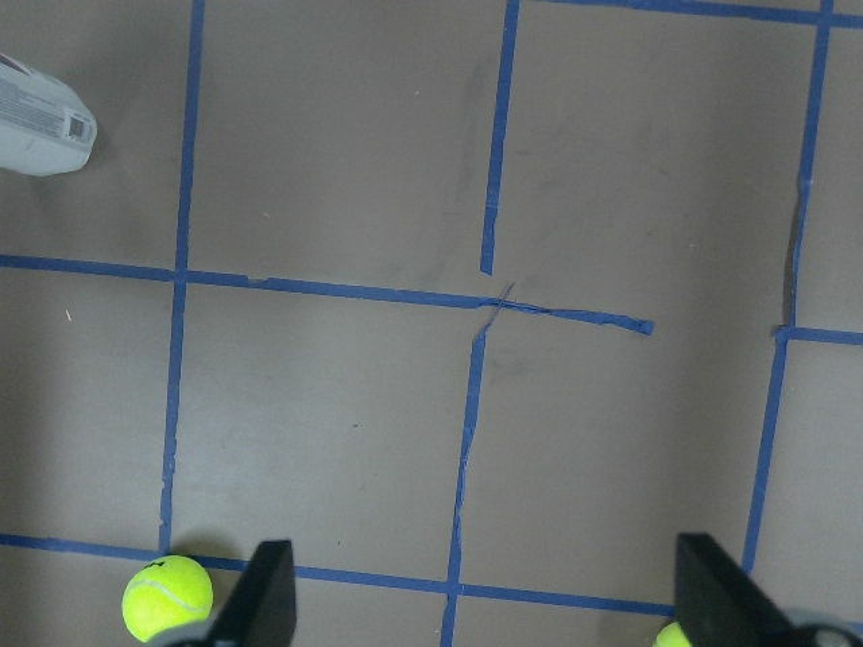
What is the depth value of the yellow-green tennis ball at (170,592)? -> 47.9 cm
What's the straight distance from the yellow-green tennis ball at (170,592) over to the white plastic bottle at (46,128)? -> 35.1 cm
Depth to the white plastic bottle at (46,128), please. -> 43.2 cm
